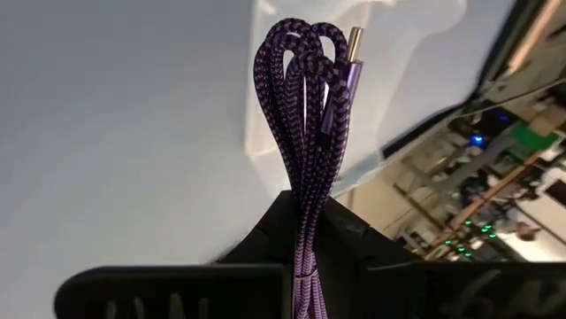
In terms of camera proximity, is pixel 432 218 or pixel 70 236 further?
pixel 432 218

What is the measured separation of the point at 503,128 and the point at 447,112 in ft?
9.47

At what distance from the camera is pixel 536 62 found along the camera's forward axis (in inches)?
123.33

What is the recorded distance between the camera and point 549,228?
2.95 metres

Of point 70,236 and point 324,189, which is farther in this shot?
point 70,236

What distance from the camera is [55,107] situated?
178 mm

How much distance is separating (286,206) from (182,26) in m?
0.16

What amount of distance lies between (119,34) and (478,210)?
3.57 metres

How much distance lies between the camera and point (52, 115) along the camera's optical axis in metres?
0.18

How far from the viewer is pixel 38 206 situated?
21.3 cm

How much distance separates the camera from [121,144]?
22.0 centimetres

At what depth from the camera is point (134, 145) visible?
8.92 inches

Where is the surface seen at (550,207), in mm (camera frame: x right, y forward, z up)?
(2794, 2959, -518)

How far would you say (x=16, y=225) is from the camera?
213 millimetres

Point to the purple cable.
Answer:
(304, 105)

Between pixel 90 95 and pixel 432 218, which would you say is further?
pixel 432 218

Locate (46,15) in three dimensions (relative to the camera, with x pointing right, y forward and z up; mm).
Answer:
(-122, 148, 74)

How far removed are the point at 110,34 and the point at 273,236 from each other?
0.17 m
